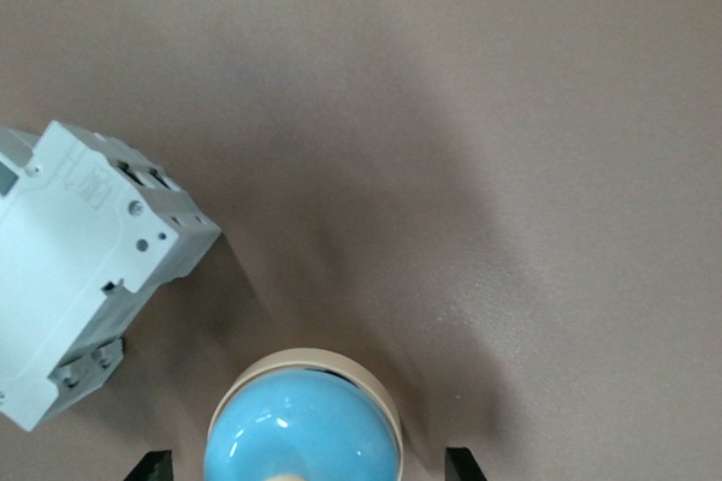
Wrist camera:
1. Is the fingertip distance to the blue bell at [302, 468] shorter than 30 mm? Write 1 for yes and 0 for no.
0
